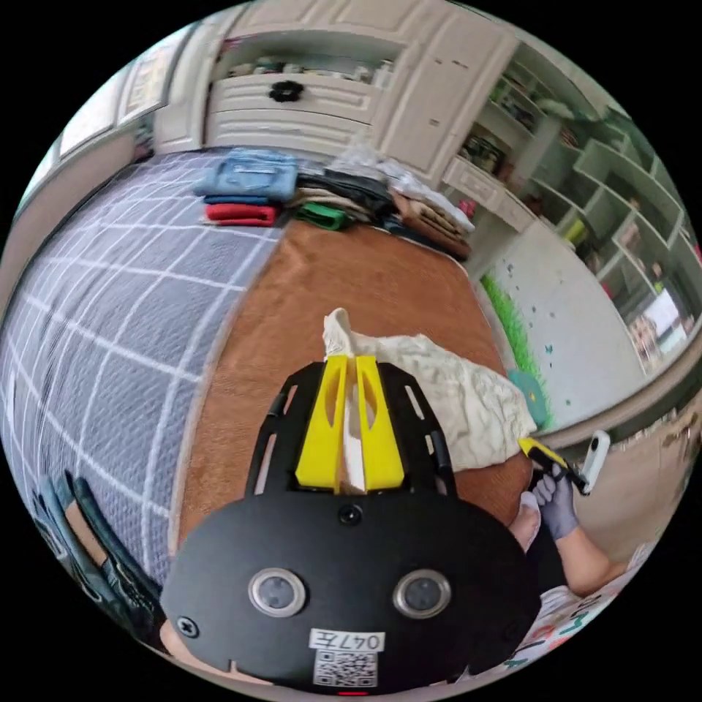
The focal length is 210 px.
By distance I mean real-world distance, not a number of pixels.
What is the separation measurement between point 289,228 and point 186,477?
2.636 ft

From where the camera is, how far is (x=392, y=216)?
0.813 metres

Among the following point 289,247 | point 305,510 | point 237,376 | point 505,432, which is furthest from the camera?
point 289,247

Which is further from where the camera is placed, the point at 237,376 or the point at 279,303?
the point at 279,303

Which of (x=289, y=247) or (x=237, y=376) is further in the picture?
(x=289, y=247)

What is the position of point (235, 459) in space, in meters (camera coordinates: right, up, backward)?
(-0.204, -0.177, -0.298)

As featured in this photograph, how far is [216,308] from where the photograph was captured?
0.424 m

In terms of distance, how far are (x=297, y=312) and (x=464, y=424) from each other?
1.659 ft

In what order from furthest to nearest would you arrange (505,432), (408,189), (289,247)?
(408,189) > (289,247) > (505,432)

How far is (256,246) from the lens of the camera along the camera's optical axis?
576 mm

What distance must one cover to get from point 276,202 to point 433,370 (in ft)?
2.674

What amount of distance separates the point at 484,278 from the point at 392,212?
188.1cm

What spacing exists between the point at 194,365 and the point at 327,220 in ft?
2.277

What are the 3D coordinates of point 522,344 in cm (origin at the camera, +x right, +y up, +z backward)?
(159.9, 12.7, -154.3)

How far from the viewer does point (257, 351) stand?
0.410m

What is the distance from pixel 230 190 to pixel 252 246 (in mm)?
284

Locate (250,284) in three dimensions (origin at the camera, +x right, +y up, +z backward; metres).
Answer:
(-0.275, 0.197, -0.493)

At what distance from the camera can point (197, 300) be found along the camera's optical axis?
1.365ft

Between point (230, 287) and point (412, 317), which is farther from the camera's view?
point (412, 317)

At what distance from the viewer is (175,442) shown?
0.872 feet

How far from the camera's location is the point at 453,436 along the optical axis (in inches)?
17.19

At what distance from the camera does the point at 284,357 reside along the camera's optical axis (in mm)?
423

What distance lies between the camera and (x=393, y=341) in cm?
51.8
